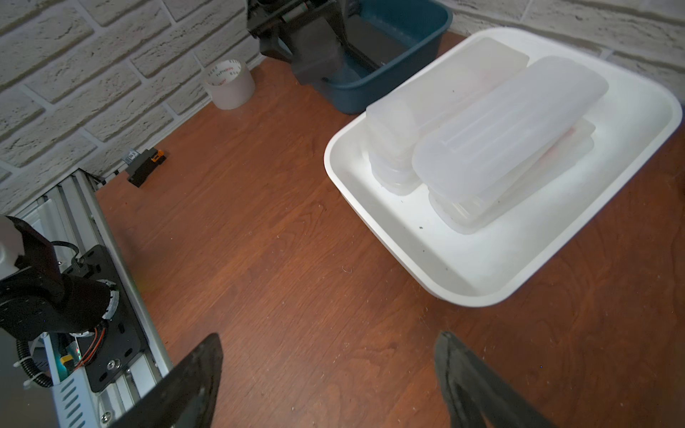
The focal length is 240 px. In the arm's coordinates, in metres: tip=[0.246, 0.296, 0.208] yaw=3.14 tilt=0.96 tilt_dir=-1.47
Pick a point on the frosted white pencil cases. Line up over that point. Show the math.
Frosted white pencil cases: at (508, 121)
Going straight down, the gripper lands at: (357, 347)
Offset right in the image ≈ 0.177 m
Offset up in the image ≈ 0.202 m
Image right, in the arm's axes = (cos(yaw), sin(yaw)) = (cos(3.14), sin(3.14)) = (-1.000, 0.002)
Image up, in the arm's axes = (-sin(yaw), cos(yaw)) = (-0.002, -1.000)
Move = offset right × image right + offset up × image up = 0.177 × (-1.000, 0.002) + 0.202 × (-0.002, -1.000) = (-0.177, -0.202) m
New position = tip + move = (0.246, 0.296) + (-0.177, -0.202) = (0.069, 0.094) m
Distance to move = √((-0.177)² + (-0.202)²) = 0.269 m
Already lined up (within 0.02 m)? 0.269 ≥ 0.02, so no
